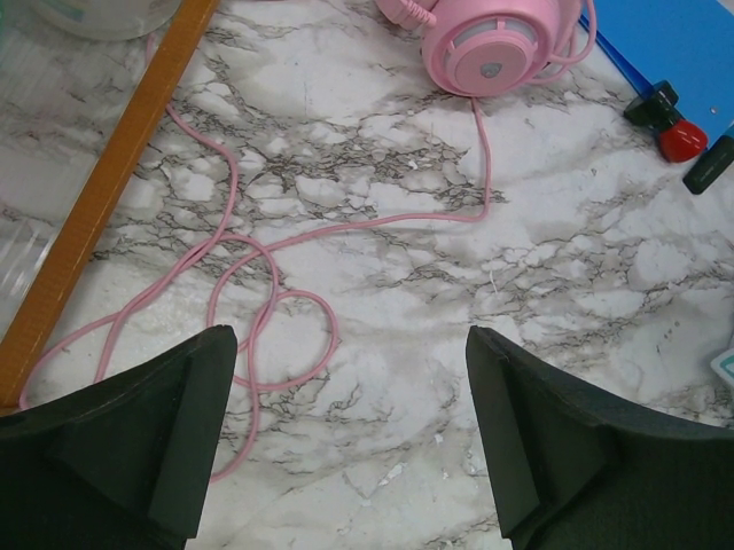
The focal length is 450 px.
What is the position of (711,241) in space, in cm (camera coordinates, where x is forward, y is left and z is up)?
(45.7, -35.0, 4.0)

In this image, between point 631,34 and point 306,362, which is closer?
point 306,362

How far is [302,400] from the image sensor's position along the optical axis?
32.6 centimetres

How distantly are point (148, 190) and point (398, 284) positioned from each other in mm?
198

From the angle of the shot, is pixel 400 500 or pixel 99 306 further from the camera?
pixel 400 500

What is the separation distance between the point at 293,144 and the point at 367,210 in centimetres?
7.8

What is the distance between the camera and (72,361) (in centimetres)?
29.2

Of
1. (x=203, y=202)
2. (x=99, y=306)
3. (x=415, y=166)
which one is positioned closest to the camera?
(x=99, y=306)

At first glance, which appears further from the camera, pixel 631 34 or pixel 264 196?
pixel 631 34

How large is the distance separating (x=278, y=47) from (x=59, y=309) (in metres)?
0.255

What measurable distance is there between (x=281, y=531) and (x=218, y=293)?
172mm

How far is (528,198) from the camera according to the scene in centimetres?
40.5

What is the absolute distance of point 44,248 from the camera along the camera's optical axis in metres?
0.296

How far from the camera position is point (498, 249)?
15.32 inches

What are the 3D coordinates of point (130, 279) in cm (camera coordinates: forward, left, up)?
(30.9, 16.6, 0.1)

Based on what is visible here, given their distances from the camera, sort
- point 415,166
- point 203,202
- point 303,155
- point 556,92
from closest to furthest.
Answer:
point 203,202, point 303,155, point 415,166, point 556,92

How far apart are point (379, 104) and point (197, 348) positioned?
0.316 metres

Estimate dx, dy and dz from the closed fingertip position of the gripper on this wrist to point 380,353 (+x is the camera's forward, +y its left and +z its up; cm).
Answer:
(19.8, -1.4, -3.7)

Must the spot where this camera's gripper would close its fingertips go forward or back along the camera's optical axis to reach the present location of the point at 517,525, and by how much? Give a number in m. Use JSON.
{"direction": "back", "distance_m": 0.050}

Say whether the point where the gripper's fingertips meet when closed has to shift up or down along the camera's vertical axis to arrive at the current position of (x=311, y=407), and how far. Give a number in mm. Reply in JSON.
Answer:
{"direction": "down", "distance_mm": 74}

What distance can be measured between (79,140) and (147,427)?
301mm

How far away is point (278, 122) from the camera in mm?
354

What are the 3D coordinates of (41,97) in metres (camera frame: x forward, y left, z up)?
(0.309, 0.229, 0.127)

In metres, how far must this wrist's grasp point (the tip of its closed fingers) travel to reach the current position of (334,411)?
0.199

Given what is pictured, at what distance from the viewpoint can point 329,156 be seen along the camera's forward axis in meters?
0.361

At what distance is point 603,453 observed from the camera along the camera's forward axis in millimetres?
63

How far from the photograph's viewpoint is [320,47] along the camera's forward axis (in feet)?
1.228
